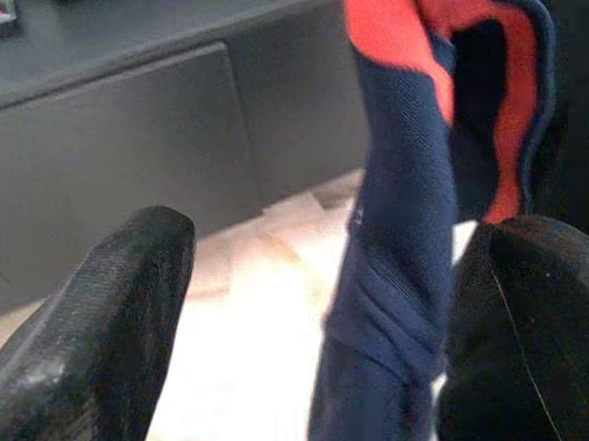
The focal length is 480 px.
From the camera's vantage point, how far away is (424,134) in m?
0.09

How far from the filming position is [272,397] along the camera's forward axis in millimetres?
823

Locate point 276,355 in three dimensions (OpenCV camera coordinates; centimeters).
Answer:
(-3.2, 24.2, 86.1)

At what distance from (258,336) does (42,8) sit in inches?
24.11

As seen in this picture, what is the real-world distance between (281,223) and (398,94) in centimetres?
93.1

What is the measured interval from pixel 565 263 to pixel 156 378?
66mm

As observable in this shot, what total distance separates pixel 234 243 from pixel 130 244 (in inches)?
36.79

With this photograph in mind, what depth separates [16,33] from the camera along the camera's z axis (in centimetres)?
54.8

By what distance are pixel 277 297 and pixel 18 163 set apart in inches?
20.47

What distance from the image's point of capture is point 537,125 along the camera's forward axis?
5.00 inches

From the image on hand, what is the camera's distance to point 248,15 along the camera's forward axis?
0.51 meters

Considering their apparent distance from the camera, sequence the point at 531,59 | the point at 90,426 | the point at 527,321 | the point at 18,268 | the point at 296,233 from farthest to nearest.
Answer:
the point at 296,233
the point at 18,268
the point at 531,59
the point at 527,321
the point at 90,426

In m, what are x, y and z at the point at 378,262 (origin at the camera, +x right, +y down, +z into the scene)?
(0.017, 0.009, 0.098)

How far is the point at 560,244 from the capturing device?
0.07 meters

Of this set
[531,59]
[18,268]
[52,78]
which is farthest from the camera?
[18,268]

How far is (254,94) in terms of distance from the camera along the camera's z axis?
1.932ft

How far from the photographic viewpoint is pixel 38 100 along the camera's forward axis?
495mm

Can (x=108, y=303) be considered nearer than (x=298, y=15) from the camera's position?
Yes

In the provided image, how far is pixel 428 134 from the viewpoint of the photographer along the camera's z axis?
0.09m

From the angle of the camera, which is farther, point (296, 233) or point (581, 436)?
point (296, 233)

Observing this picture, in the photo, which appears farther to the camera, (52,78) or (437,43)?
(52,78)

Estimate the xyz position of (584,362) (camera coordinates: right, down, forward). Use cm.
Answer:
(4.3, 2.1, 6.8)
